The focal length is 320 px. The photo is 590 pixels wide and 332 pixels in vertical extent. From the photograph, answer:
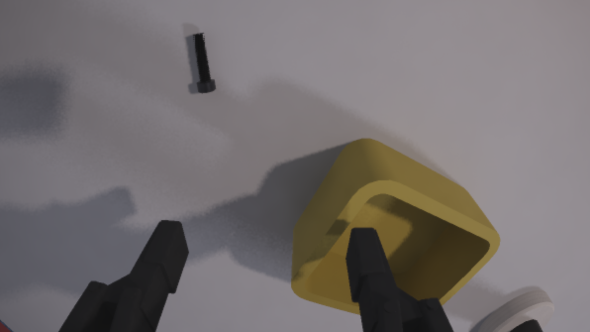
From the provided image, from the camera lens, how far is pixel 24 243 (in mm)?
221

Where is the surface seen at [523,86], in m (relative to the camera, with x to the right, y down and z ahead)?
(0.134, -0.046, 0.148)

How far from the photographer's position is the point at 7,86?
0.491 feet

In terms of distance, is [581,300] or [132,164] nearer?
[132,164]

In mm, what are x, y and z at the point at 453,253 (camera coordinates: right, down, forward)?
(99, 54, 174)

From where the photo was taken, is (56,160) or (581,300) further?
(581,300)

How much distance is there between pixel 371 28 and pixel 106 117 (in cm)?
15.4

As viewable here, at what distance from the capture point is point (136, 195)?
0.187 m

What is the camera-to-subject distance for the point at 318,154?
171 millimetres

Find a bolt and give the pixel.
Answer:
[203,65]

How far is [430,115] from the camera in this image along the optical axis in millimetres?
159

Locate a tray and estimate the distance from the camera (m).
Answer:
(401, 227), 0.191 m

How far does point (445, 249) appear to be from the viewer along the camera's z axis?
0.183m

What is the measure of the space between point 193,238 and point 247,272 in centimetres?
4.6

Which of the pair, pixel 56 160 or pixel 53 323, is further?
pixel 53 323

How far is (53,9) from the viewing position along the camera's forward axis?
0.424 ft

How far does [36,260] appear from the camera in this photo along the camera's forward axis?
0.231 metres

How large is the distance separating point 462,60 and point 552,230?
0.177 metres

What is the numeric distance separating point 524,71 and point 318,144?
0.130 metres
